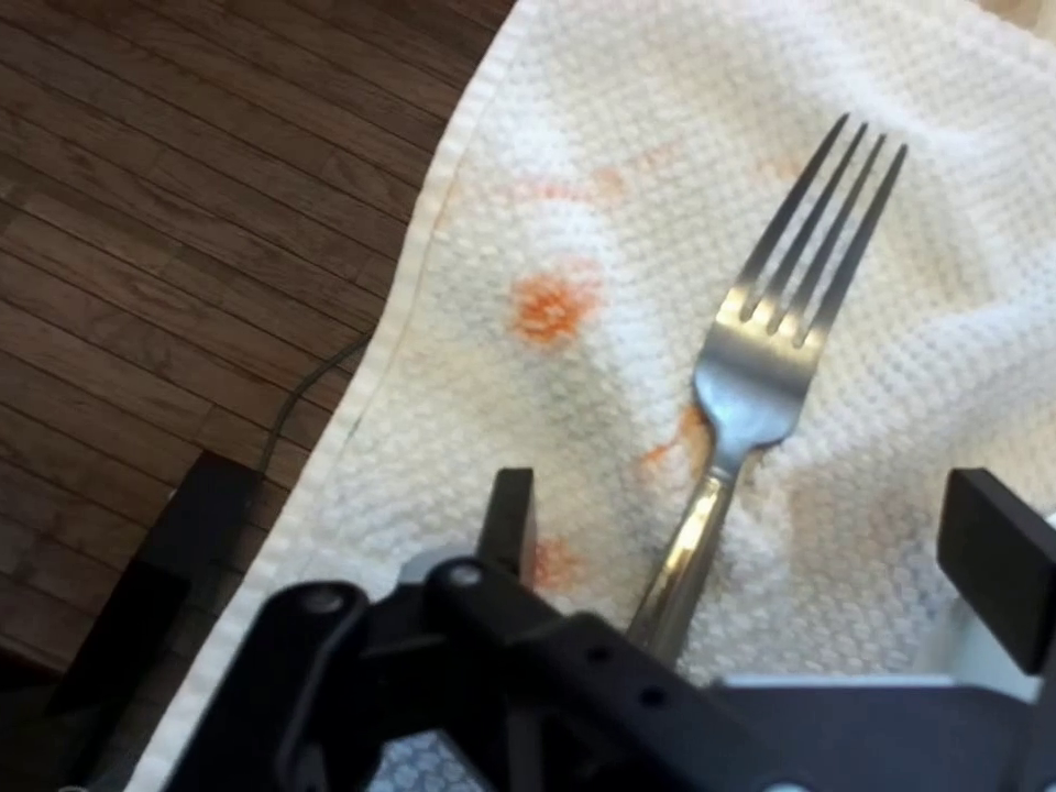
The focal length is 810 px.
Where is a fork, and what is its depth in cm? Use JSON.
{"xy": [759, 355], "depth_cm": 18.7}
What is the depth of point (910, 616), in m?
0.180
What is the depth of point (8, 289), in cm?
107.0
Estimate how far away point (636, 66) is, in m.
0.201
